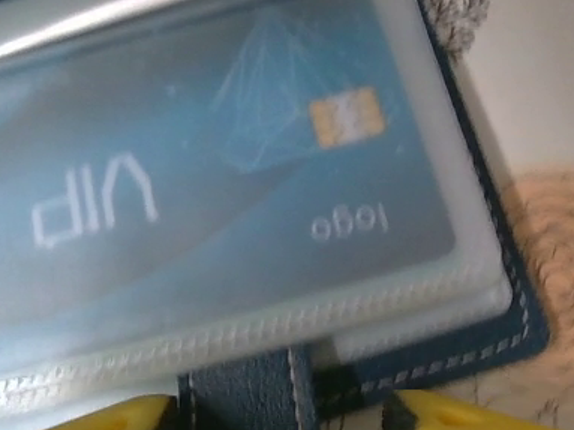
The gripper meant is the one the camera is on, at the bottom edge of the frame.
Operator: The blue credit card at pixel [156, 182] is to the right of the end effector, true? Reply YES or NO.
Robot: NO
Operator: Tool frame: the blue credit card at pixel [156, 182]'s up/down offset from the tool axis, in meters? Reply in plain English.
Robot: Relative to where the jaws point in the wrist view, the blue credit card at pixel [156, 182] is 0.033 m up.
